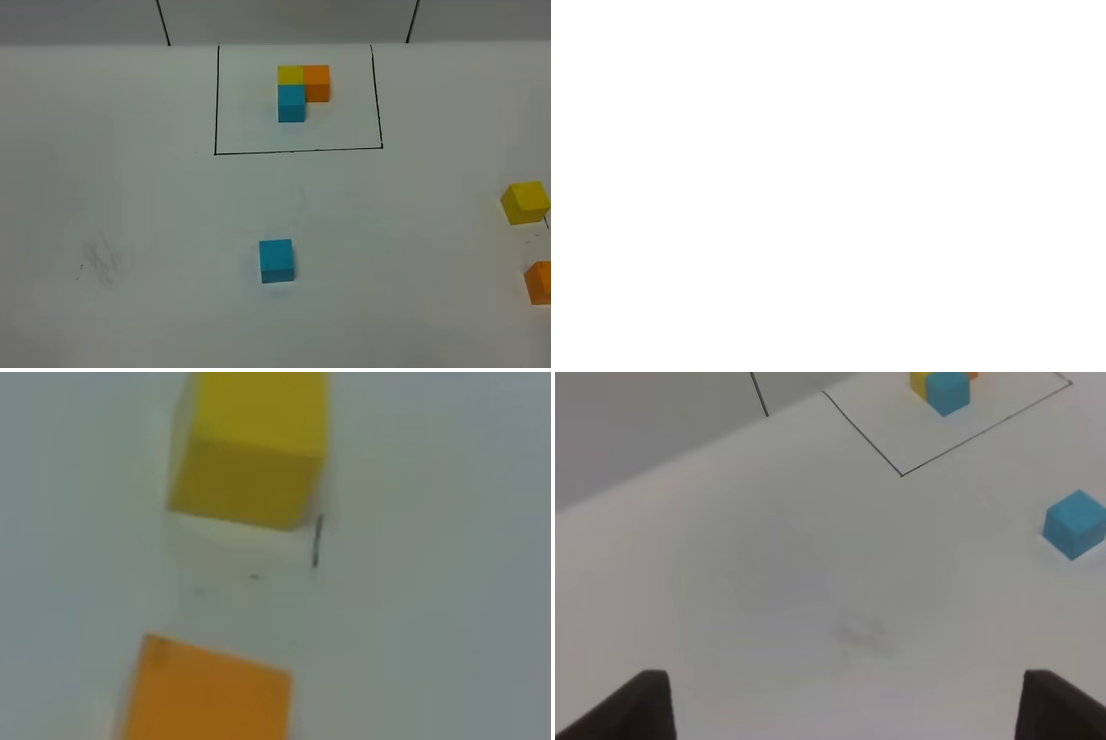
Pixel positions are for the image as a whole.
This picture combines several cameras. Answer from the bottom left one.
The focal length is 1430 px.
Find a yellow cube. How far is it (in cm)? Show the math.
Position in the image: (248, 427)
Edges: (177, 420), (329, 446)
Size in pixels = √((329 - 177)² + (446 - 420)²) = 154 px
Real size ≈ 4.5 cm
Distance = focal length · real size / size in pixels = 1430 · 4.5 / 154 = 41.8 cm
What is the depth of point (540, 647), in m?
0.44
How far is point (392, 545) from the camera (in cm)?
45.4
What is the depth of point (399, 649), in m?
0.43
